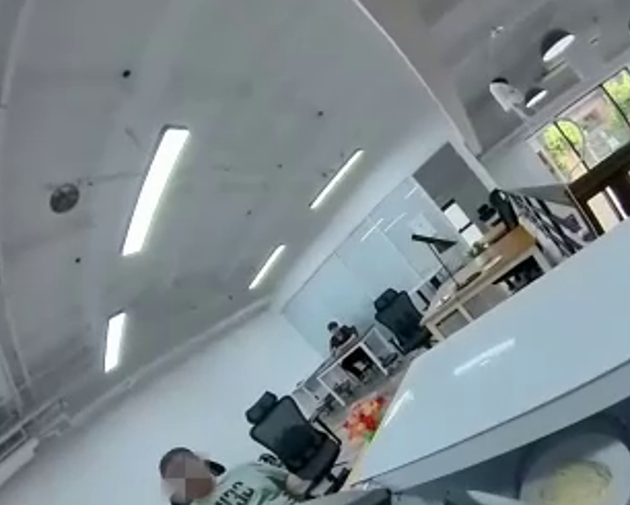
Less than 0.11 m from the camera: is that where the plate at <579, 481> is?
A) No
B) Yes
A
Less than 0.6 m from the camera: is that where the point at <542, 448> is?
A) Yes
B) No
A
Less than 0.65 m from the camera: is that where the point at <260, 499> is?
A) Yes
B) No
B
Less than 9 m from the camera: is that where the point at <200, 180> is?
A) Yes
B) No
A
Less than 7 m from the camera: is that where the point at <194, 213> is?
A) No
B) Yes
B
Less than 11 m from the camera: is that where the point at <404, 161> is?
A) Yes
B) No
A
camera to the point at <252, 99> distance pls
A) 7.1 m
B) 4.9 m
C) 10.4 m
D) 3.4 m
D
